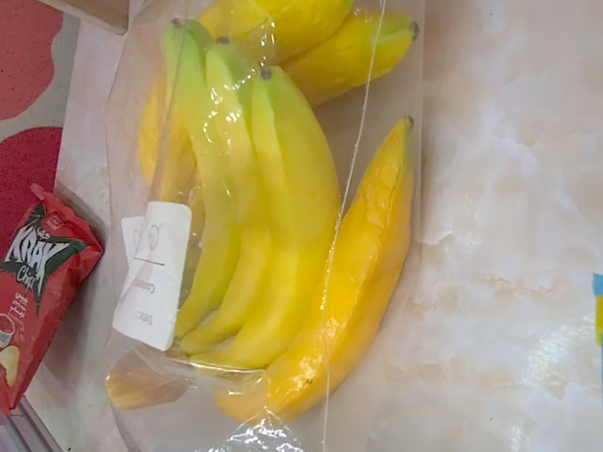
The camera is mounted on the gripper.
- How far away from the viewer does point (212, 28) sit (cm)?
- 24.4 centimetres.
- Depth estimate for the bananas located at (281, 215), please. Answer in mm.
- 222 millimetres.
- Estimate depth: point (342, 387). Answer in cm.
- 27.2 centimetres.
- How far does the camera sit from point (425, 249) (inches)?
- 9.7 inches.
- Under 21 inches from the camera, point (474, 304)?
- Yes.
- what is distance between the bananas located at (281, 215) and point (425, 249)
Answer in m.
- 0.075 metres.
